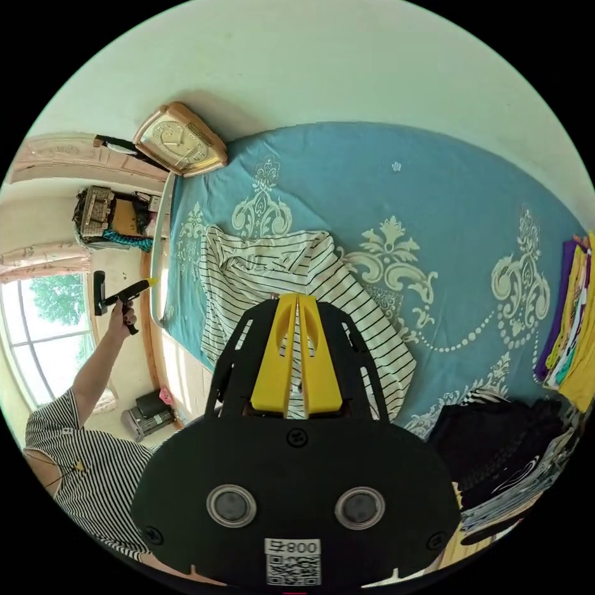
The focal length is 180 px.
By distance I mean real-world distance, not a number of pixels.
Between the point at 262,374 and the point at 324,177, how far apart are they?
18.32 inches

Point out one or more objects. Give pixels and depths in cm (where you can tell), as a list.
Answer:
- white striped shirt (296, 270): 44.2 cm
- clock (179, 140)
- window (36, 321)
- blue patterned bed (435, 182): 26.7 cm

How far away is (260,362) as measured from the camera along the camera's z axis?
7.3 centimetres

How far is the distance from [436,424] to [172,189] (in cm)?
132.8

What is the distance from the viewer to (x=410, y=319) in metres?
0.34

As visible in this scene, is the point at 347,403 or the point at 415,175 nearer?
the point at 347,403

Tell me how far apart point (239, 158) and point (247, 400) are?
2.319 feet

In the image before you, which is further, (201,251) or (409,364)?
(201,251)

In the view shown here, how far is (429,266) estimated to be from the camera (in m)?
0.31

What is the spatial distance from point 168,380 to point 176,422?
104.8cm

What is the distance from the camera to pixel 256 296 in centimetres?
50.9

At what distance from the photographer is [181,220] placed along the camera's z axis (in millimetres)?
678

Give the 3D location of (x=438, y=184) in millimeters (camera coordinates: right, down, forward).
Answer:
(307, -248, 265)

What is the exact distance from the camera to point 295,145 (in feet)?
1.33

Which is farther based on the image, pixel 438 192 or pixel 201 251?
pixel 201 251

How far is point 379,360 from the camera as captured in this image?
364 millimetres

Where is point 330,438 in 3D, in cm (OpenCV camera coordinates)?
(1.0, 4.3, 4.3)

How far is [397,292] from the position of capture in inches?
13.66
